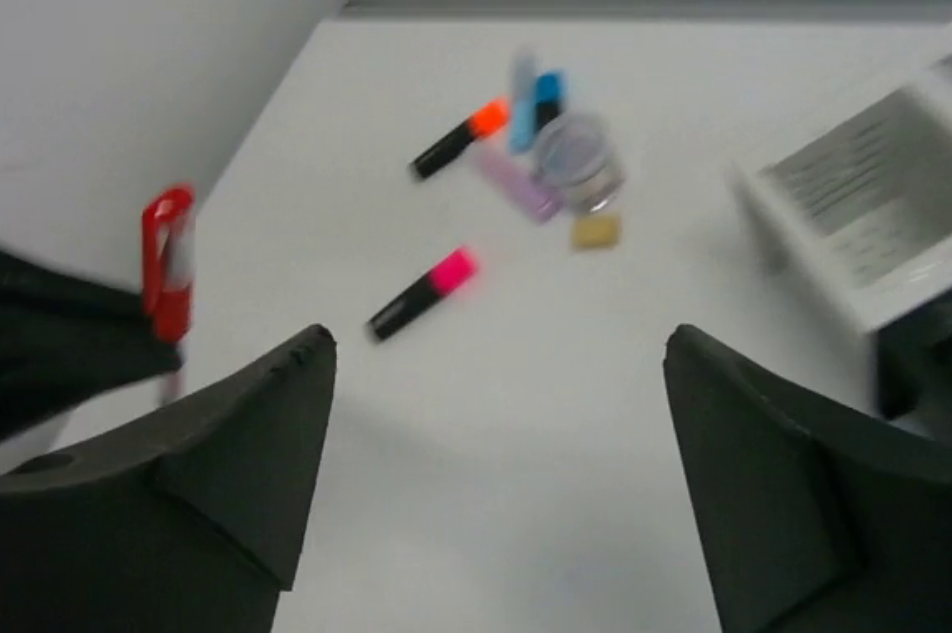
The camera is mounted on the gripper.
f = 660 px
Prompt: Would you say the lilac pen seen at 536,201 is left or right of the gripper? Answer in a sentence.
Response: Pretty sure it's right.

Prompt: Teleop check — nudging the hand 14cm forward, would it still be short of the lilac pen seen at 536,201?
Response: Yes

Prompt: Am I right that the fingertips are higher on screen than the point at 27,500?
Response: Yes.

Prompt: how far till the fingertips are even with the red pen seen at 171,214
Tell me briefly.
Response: 3.4cm in the pointing direction.

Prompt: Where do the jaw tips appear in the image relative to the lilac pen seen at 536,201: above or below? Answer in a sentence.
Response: The jaw tips appear below the lilac pen seen at 536,201 in the image.

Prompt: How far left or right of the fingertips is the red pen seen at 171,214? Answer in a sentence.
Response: It comes to 8.4cm left.

